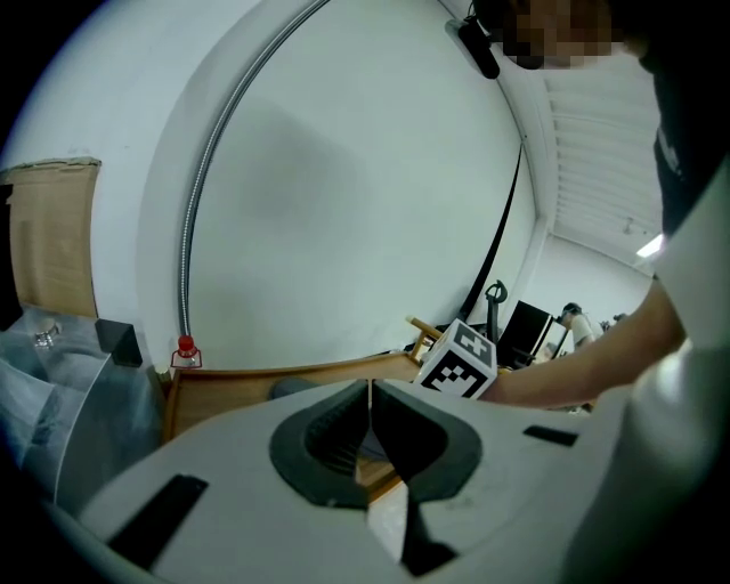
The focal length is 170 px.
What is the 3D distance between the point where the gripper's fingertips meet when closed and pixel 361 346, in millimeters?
636

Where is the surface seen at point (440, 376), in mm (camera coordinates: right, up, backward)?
(79, -88, -160)

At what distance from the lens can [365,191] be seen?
0.465 meters

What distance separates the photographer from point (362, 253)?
547 mm

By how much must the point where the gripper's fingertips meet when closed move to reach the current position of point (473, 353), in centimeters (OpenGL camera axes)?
(10.3, -0.8, -4.4)

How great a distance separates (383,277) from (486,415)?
1.993ft

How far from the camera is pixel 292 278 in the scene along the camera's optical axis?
17.17 inches

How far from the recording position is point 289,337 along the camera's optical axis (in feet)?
1.600

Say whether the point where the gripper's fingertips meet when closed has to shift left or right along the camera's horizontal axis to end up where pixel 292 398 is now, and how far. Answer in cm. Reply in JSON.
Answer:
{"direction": "left", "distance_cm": 4.4}

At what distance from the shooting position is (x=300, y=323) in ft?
1.641

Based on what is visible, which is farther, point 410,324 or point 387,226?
point 410,324

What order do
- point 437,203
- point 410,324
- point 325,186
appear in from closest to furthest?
point 325,186, point 437,203, point 410,324

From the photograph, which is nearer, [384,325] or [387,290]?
[387,290]

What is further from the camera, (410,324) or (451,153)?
(410,324)

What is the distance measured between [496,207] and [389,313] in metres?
1.222

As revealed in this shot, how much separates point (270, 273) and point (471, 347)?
0.432 meters

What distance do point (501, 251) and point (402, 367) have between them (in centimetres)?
155.0

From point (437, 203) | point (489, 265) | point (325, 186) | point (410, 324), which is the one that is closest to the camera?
point (325, 186)

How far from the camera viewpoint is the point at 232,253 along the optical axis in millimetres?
320

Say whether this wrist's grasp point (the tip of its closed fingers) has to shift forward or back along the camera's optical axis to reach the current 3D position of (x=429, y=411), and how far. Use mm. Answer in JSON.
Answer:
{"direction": "back", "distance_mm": 48}

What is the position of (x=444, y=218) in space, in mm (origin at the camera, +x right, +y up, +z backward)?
(372, 354, -733)

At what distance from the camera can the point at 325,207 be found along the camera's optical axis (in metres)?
0.418

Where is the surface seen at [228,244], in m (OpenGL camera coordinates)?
(-0.298, 0.106, -0.309)

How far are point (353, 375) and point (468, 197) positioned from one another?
1.017 metres

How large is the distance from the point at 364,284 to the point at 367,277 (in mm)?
27

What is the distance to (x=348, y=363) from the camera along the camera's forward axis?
0.434 metres

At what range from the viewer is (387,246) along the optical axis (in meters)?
0.600
